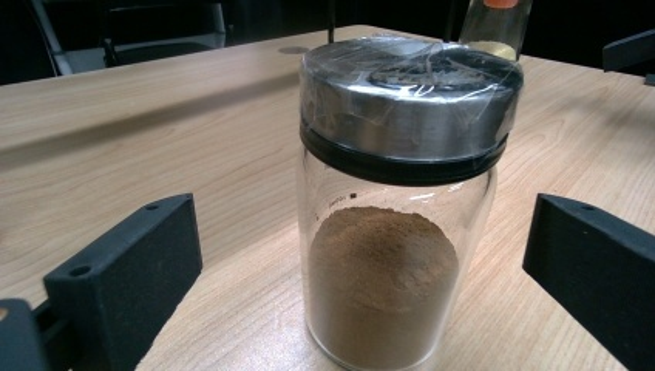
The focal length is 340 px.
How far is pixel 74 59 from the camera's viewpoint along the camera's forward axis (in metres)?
1.359

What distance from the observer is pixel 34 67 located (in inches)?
60.61

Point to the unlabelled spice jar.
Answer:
[397,201]

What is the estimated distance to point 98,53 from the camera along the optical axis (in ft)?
4.509

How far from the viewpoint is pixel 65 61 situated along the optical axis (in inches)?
53.30
